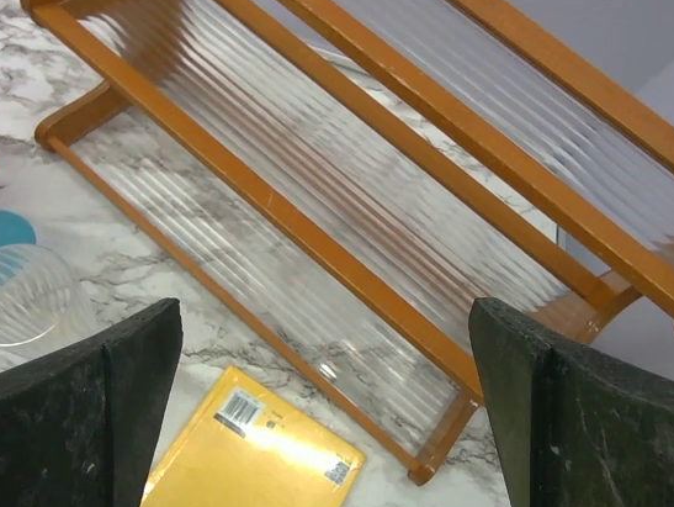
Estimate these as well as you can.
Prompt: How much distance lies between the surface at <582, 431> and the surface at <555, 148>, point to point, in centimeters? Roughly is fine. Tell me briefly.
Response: Estimated: 23 cm.

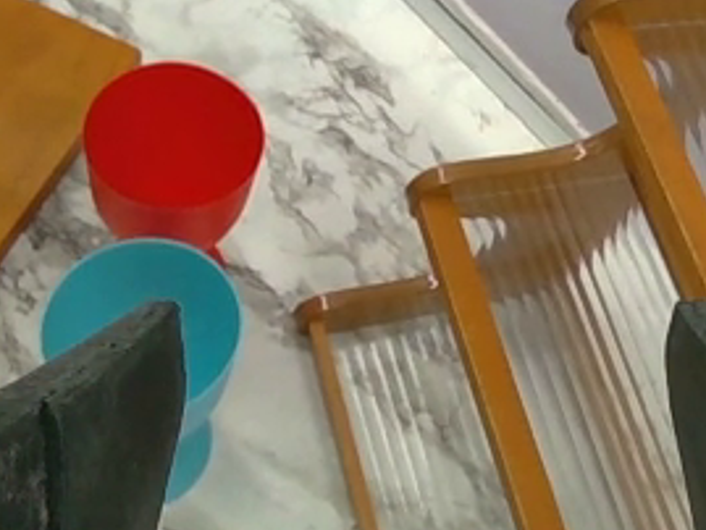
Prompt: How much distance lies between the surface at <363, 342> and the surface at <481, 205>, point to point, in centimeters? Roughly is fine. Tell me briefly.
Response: Estimated: 15 cm.

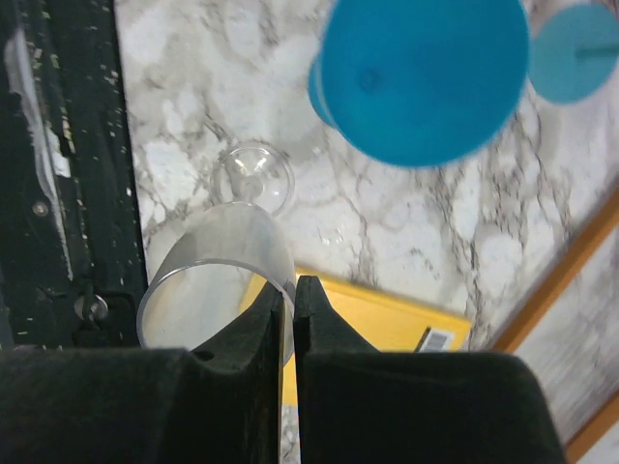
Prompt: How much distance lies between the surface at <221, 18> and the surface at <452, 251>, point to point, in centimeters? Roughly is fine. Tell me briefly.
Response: Estimated: 28 cm.

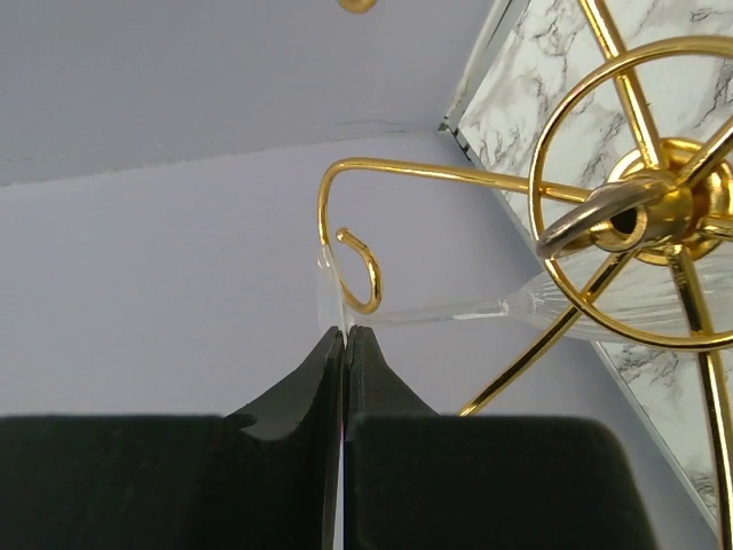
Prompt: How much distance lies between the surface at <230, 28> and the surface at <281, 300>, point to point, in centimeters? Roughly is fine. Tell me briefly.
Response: Estimated: 26 cm.

